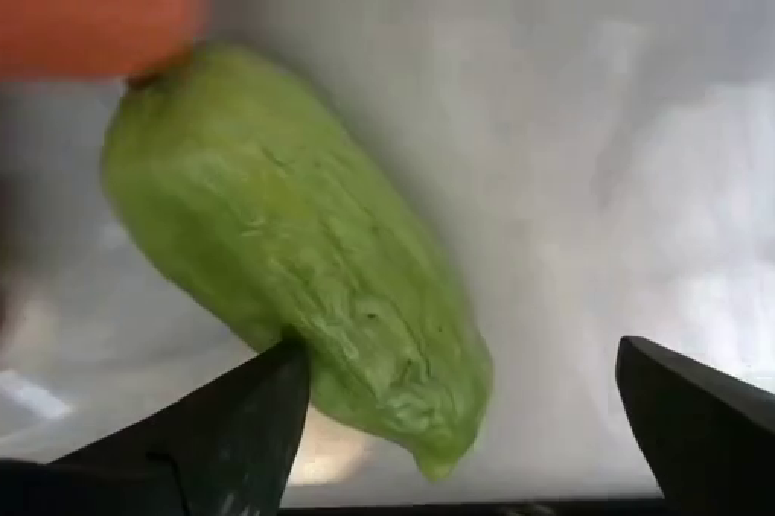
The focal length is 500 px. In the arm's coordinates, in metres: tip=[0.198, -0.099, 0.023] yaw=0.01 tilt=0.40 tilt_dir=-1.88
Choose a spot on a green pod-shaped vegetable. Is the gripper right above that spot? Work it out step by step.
Green pod-shaped vegetable: pixel (306, 242)
Where the gripper would land: (468, 302)
Gap right in the picture ≈ -0.032 m
Gap up in the picture ≈ 0.026 m
Picture right, in the arm's axes = (cos(yaw), sin(yaw)) = (cos(0.01), sin(0.01)) = (1.000, 0.010)
Picture up, in the arm's axes = (-sin(yaw), cos(yaw)) = (-0.010, 1.000)
Move = gap right · picture right + gap up · picture up = -0.032 · (1.000, 0.010) + 0.026 · (-0.010, 1.000) = (-0.032, 0.026) m
Goal = tip + move = (0.198, -0.099) + (-0.032, 0.026) = (0.166, -0.073) m
Length of the move = √((-0.032)² + 0.026²) = 0.041 m
Lined up (within 0.02 m)? 0.041 ≥ 0.02, so no
